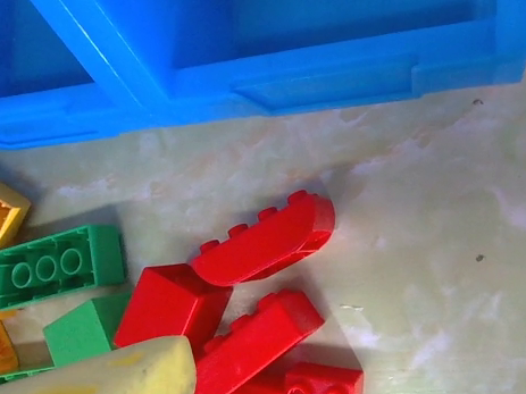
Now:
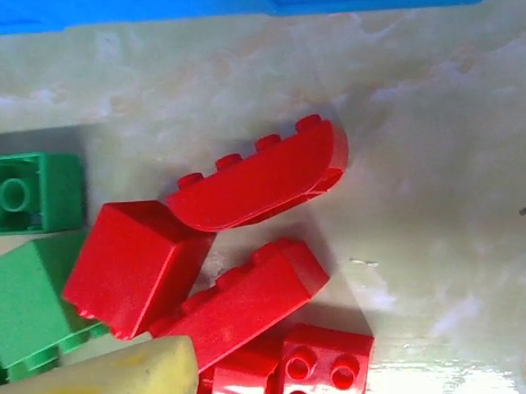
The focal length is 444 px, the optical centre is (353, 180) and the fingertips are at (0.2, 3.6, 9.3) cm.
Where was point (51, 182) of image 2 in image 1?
[99, 249]
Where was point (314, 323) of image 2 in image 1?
[313, 361]
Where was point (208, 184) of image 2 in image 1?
[222, 248]
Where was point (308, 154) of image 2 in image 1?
[296, 221]
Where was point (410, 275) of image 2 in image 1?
[390, 316]
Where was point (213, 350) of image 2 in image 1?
[227, 382]
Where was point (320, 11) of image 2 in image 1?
[304, 111]
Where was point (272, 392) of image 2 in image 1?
out of view
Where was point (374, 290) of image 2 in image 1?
[361, 330]
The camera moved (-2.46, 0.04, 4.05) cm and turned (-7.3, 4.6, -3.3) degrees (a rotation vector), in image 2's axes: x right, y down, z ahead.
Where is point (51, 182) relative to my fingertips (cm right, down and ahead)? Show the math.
Match in image 1: (99, 249)
Lens distortion: small
Without the rotation = (99, 249) rotated by (7.3, -4.6, 3.3) degrees = (50, 178)
Disparity in y = 178 - 182 = -4 px, too small to triangulate
Depth ≈ 17.2 cm
Right of the camera = (x - centre x) * depth / focal length = (51 - 353) * 17.2 / 444 = -11.7 cm
Down from the camera = (y - centre y) * depth / focal length = (182 - 180) * 17.2 / 444 = 0.1 cm
From the fingertips = (right, down, depth) - fingertips = (-11.7, 0.1, 17.2) - (0.2, 3.6, 9.3) = (-11.9, -3.5, 7.9) cm
Would the fingertips close on that exact spot? no
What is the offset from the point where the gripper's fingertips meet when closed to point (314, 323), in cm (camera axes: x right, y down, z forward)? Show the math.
Match in image 1: (313, 361)
Lens distortion: small
Without the rotation = (313, 361) rotated by (7.3, -4.6, 3.3) degrees = (271, 296)
Disparity in x = 271 - 314 = -43 px
Pixels from centre = 271 - 353 = -82 px
Depth = (focal length * move right - pixels from centre * move ahead) / disparity = (444 * (-2.46) - (-82) * 4.05) / (-43) = (-1092.24 - (-332.1)) / (-43) = -760.14 / (-43) = 17.7 cm
Right of the camera = (x - centre x) * depth / focal length = (314 - 353) * 17.7 / 444 = -1.6 cm
Down from the camera = (y - centre y) * depth / focal length = (323 - 180) * 17.7 / 444 = 5.7 cm
From the fingertips = (right, down, depth) - fingertips = (-1.6, 5.7, 17.7) - (0.2, 3.6, 9.3) = (-1.8, 2.1, 8.4) cm
Would the fingertips close on that exact spot? no
